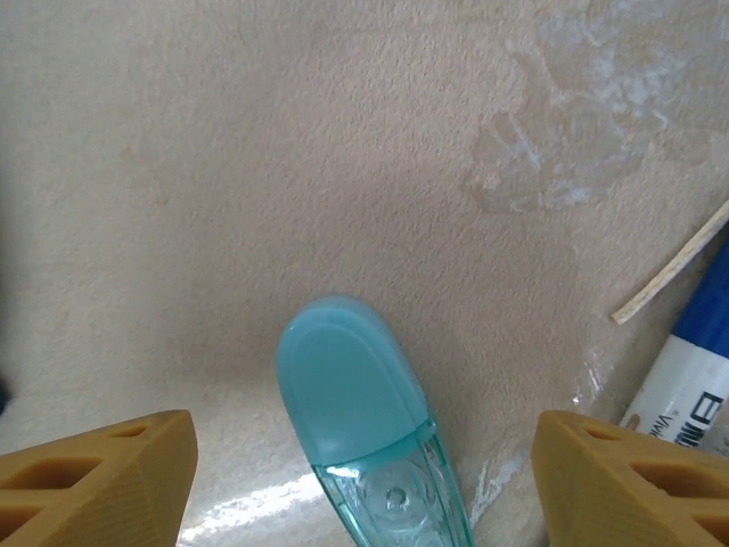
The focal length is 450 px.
How should the gripper move sideways to get away from the thin wooden stick at 672,268: to the left or to the right? left
Moving left or right — which one takes the gripper away from the blue-and-white marker at 684,376? left
To reach the blue-and-white marker at 684,376, which vertical direction in the picture must the thin wooden stick at 672,268 travel? down
